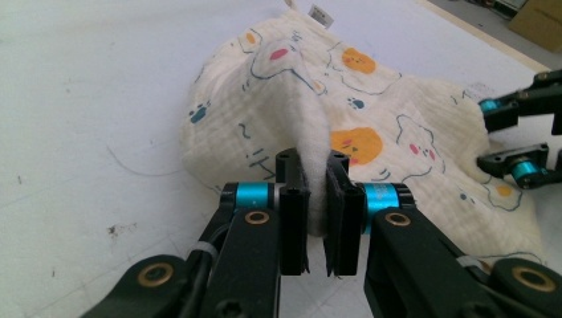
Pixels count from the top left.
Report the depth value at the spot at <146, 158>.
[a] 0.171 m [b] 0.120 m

[a] 0.171 m

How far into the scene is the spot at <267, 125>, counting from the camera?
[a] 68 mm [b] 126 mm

[b] 126 mm

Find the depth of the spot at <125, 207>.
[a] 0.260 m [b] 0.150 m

[b] 0.150 m

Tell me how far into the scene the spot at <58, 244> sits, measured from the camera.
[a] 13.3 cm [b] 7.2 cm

[a] 13.3 cm

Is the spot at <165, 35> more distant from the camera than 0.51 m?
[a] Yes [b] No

[b] No

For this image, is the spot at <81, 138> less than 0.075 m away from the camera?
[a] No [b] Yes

[a] No

